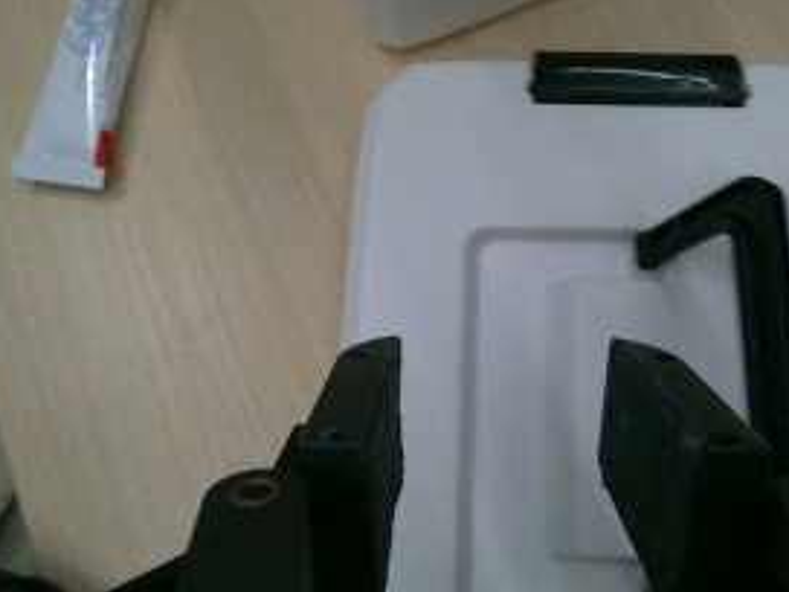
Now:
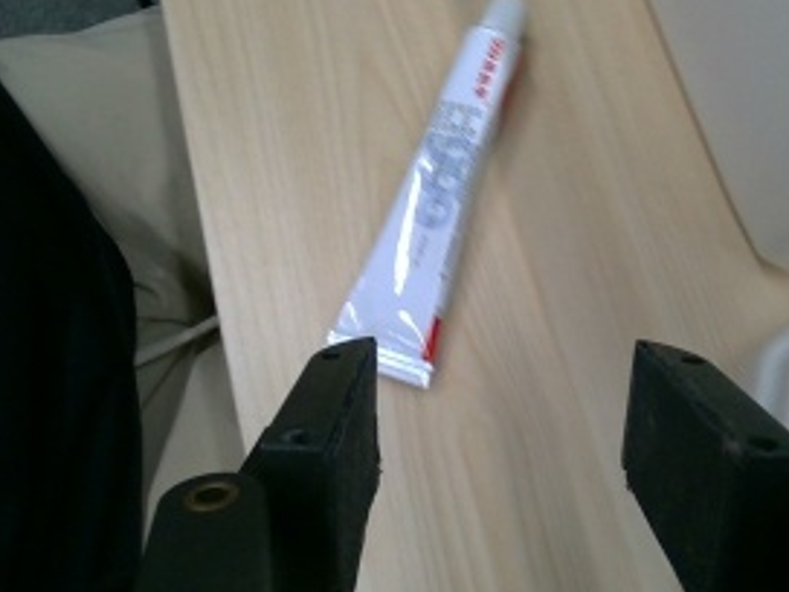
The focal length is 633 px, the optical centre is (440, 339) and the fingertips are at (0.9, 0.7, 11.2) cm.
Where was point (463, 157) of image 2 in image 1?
out of view
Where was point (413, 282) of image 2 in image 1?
[78, 103]
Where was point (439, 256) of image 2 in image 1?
[98, 80]
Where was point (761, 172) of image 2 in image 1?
out of view
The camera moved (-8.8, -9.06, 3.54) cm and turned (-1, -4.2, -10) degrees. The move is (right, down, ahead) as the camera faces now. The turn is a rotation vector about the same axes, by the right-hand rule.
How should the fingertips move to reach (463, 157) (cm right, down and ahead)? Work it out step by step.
Same point in image 1: out of view, so can't triangulate
Estimated depth ≈ 20.0 cm
Right of the camera = (x - centre x) × depth / focal length = (463 - 440) × 20.0 / 633 = 0.7 cm
Down from the camera = (y - centre y) × depth / focal length = (157 - 339) × 20.0 / 633 = -5.8 cm
From the fingertips = (right, down, depth) - fingertips = (0.7, -5.8, 20.0) - (0.9, 0.7, 11.2) = (-0.2, -6.5, 8.8) cm
Is that point where the fingertips would close? no
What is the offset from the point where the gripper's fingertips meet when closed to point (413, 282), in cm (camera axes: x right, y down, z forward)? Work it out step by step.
Same point in image 1: (78, 103)
Lens distortion: small
Corrected for the turn = (78, 103) rotated by (1, 4.2, 10) degrees = (180, 45)
Parallax in y = 45 - 282 = -237 px
Pixels from centre = 45 - 339 = -294 px
Depth = (focal length × move down - pixels from centre × move ahead) / parallax = (633 × (-9.06) - (-294) × 3.54) / (-237) = (-5734.98 - (-1040.76)) / (-237) = -4694.22 / (-237) = 19.8 cm
Right of the camera = (x - centre x) × depth / focal length = (413 - 440) × 19.8 / 633 = -0.8 cm
Down from the camera = (y - centre y) × depth / focal length = (282 - 339) × 19.8 / 633 = -1.8 cm
From the fingertips = (right, down, depth) - fingertips = (-0.8, -1.8, 19.8) - (0.9, 0.7, 11.2) = (-1.7, -2.5, 8.6) cm
Is that point where the fingertips would close? no
